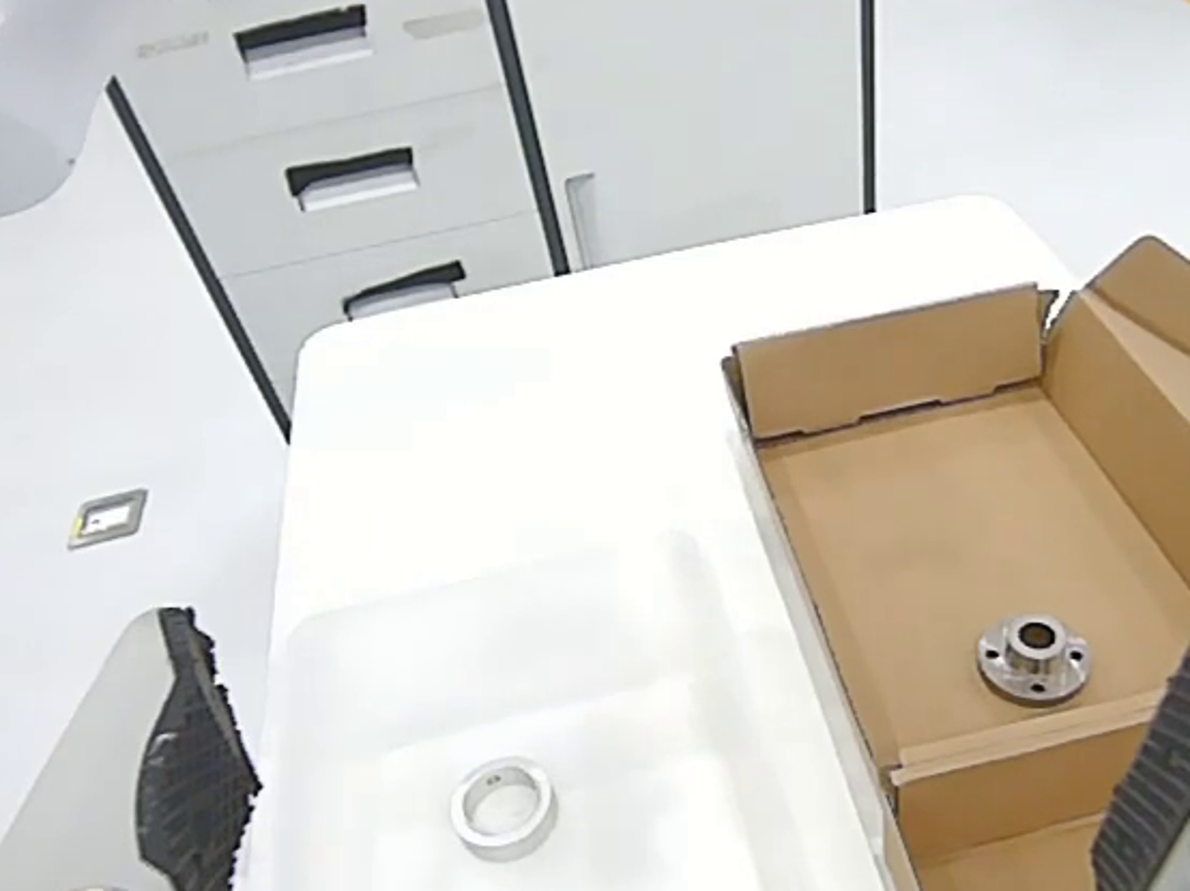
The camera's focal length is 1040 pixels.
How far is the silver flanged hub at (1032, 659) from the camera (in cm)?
52.9
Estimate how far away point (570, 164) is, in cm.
108.9
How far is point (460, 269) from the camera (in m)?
1.147
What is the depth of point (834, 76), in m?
1.075
